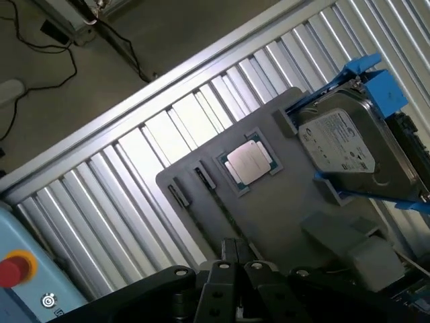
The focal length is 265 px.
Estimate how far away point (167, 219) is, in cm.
33.0
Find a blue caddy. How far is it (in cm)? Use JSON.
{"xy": [385, 94], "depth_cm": 16.5}
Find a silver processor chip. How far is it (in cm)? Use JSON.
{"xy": [250, 161], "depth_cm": 30.6}
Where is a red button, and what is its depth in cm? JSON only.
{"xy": [13, 269], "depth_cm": 26.8}
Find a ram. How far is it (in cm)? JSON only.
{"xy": [229, 218], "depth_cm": 31.9}
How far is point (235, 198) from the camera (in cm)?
31.9
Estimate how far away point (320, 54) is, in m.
0.33
